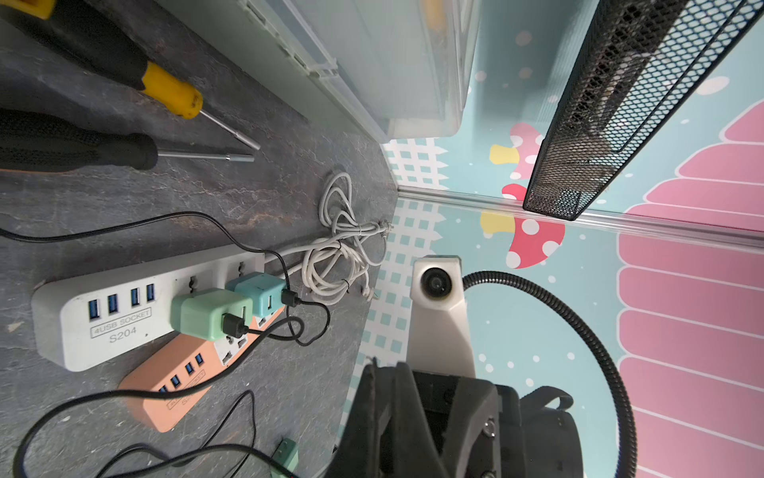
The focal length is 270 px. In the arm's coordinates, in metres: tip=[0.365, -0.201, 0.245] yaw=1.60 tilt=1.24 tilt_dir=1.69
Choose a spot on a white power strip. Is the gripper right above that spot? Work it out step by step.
White power strip: pixel (104, 322)
Where the gripper would land: (37, 274)
Gap right in the image ≈ 0.008 m
Gap up in the image ≈ -0.032 m
Image right, in the arm's axes = (cos(yaw), sin(yaw)) = (cos(1.60), sin(1.60)) = (-0.029, 1.000)
Image up, in the arm's axes = (-sin(yaw), cos(yaw)) = (-1.000, -0.029)
Move = gap right × image right + gap up × image up = 0.008 × (-0.029, 1.000) + (-0.032) × (-1.000, -0.029) = (0.032, 0.009) m
New position = tip + move = (0.365, -0.201) + (0.032, 0.009) = (0.397, -0.192) m
Length of the move = √(0.032² + 0.009²) = 0.033 m
Lined up (within 0.02 m)? 0.033 ≥ 0.02, so no
